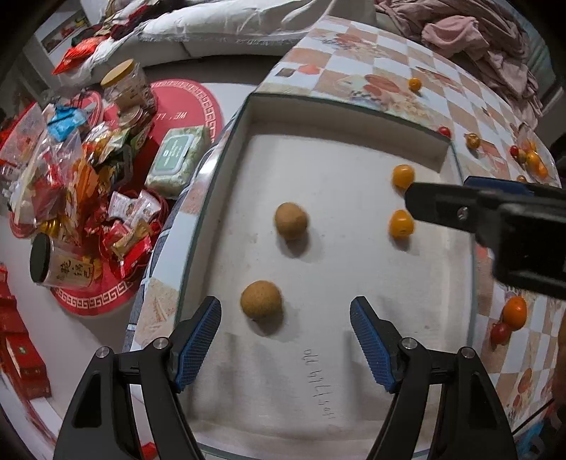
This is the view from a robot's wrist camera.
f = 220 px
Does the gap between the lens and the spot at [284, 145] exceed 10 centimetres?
Yes
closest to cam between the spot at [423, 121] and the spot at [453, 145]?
spot at [453, 145]
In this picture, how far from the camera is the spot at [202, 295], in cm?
14.7
